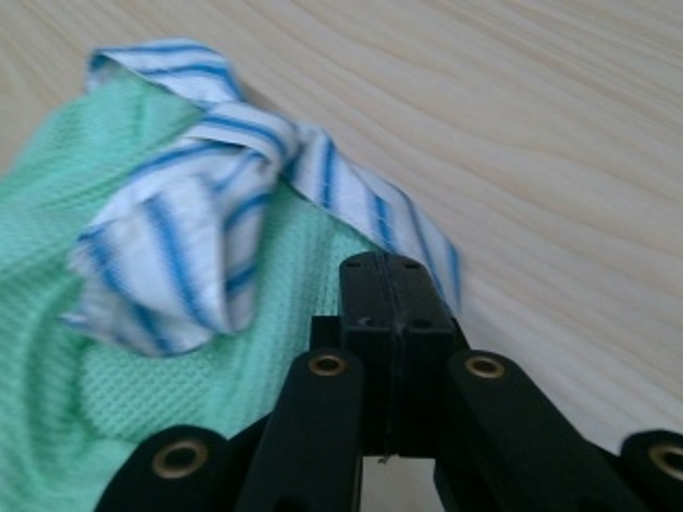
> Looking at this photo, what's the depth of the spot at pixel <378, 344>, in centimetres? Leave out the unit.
7.3
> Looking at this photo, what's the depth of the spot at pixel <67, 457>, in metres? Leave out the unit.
0.090
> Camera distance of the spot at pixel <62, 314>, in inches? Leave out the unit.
3.9
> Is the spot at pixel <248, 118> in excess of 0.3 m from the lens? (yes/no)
no
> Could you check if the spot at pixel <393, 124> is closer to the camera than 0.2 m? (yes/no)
yes
